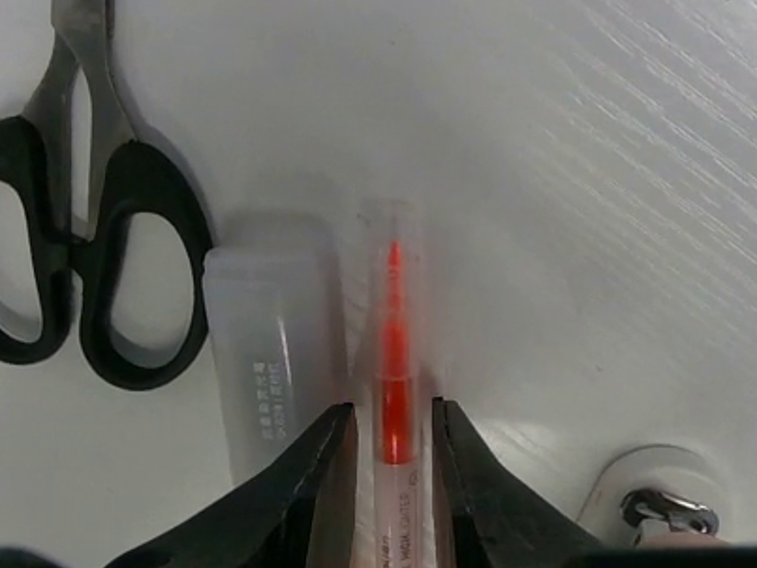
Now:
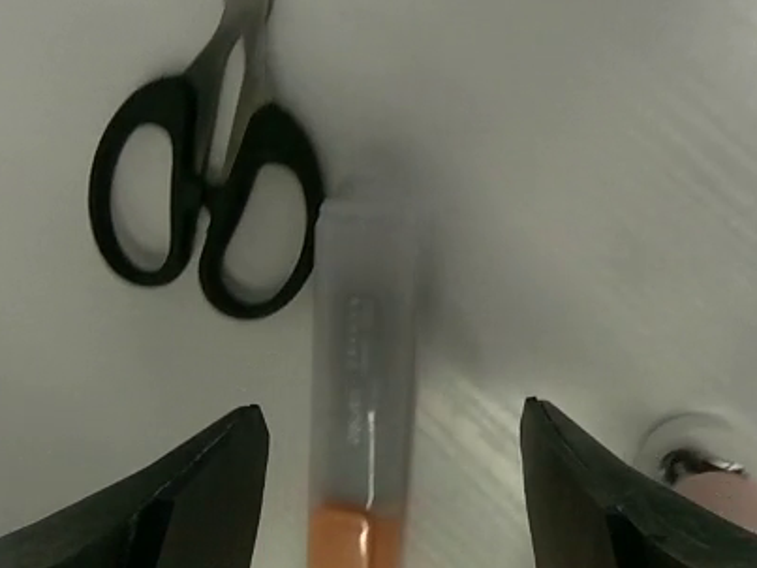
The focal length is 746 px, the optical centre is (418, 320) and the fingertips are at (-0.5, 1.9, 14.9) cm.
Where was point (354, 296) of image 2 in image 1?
[257, 360]
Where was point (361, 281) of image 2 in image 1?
[264, 338]
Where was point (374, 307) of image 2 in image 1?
[282, 370]
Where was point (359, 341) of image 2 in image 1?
[272, 408]
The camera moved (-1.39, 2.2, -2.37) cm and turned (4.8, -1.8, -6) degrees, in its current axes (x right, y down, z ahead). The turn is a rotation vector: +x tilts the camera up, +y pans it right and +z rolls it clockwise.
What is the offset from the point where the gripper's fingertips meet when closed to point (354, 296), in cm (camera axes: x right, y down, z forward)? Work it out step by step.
Match in image 1: (257, 360)
Lens distortion: small
Without the rotation = (257, 360) rotated by (-4.8, 1.8, 6) degrees = (274, 407)
Shift in y = 407 - 296 = 111 px
Pixels from centre = 407 - 320 = 87 px
Depth = (focal length * move down - pixels from centre * move ahead) / shift = (746 * 2.2 - 87 * (-2.37)) / 111 = (1641.2 - (-206.19)) / 111 = 1847.39 / 111 = 16.6 cm
Right of the camera = (x - centre x) * depth / focal length = (354 - 418) * 16.6 / 746 = -1.4 cm
Down from the camera = (y - centre y) * depth / focal length = (296 - 320) * 16.6 / 746 = -0.5 cm
From the fingertips = (right, down, depth) - fingertips = (-1.4, -0.5, 16.6) - (-0.5, 1.9, 14.9) = (-0.9, -2.4, 1.7) cm
Between the fingers? no
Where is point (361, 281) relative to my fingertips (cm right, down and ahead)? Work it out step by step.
Match in image 1: (264, 338)
Lens distortion: small
Without the rotation = (264, 338) rotated by (-4.8, 1.8, 6) degrees = (283, 385)
Shift in y = 385 - 281 = 104 px
Pixels from centre = 385 - 320 = 65 px
Depth = (focal length * move down - pixels from centre * move ahead) / shift = (746 * 2.2 - 65 * (-2.37)) / 104 = (1641.2 - (-154.05)) / 104 = 1795.25 / 104 = 17.3 cm
Right of the camera = (x - centre x) * depth / focal length = (361 - 418) * 17.3 / 746 = -1.3 cm
Down from the camera = (y - centre y) * depth / focal length = (281 - 320) * 17.3 / 746 = -0.9 cm
From the fingertips = (right, down, depth) - fingertips = (-1.3, -0.9, 17.3) - (-0.5, 1.9, 14.9) = (-0.8, -2.8, 2.4) cm
Between the fingers? no
